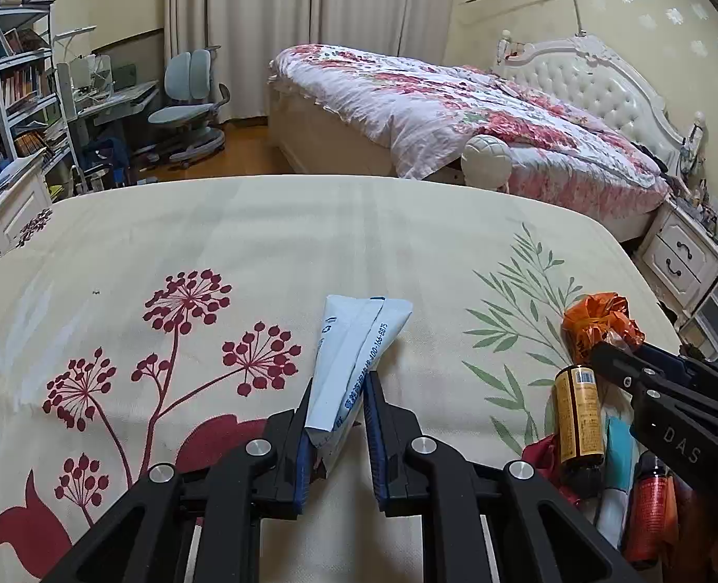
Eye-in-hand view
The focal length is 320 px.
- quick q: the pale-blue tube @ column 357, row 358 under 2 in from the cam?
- nope
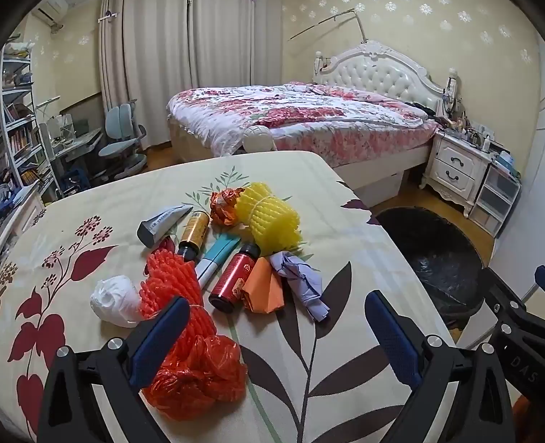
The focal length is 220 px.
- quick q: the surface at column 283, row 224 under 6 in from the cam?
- nope
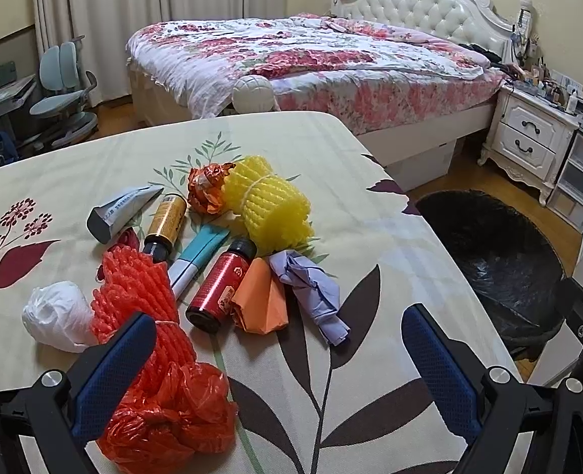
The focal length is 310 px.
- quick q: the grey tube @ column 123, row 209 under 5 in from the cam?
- nope
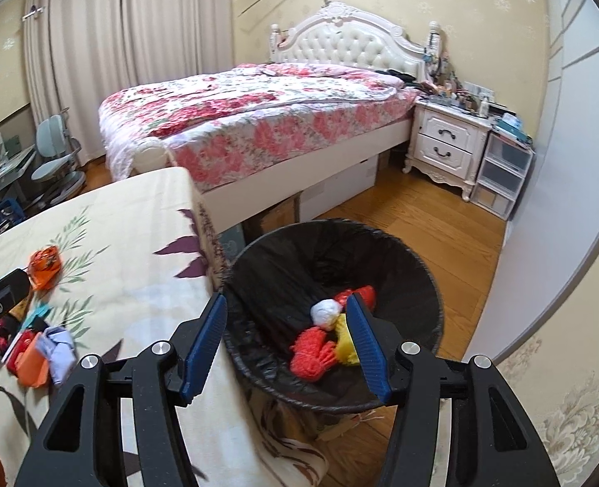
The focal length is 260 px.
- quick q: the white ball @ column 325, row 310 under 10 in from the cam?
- nope
